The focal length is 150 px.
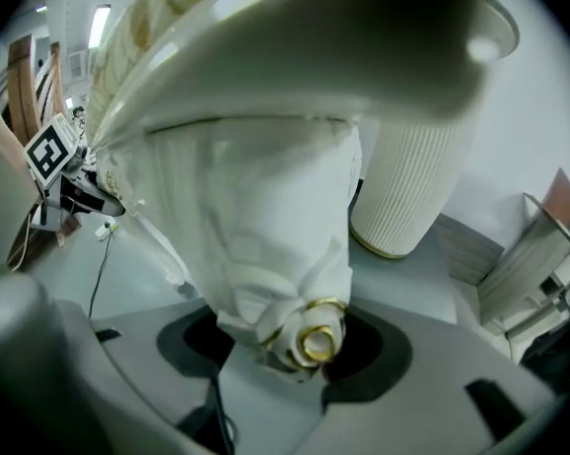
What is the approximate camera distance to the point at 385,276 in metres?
0.429

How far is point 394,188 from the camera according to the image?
1.184 ft

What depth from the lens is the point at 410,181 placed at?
318 millimetres

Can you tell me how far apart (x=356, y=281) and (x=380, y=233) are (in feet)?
0.585

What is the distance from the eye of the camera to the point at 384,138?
1.119 ft

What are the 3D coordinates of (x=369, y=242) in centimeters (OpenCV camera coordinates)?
(30.6, 5.8, 50.3)

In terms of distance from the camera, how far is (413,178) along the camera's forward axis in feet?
1.012

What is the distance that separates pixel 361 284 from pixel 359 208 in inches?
10.64

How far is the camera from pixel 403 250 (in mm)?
448

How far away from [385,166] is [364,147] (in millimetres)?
413

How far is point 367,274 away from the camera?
17.21 inches

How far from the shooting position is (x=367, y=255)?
494mm

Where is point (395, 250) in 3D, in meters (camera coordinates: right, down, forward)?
(0.387, 0.084, 0.453)

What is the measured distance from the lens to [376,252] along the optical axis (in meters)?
0.492

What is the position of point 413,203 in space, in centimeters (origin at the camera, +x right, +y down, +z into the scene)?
(36.1, -6.4, 34.0)

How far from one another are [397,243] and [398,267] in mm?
93

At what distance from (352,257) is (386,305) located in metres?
0.188
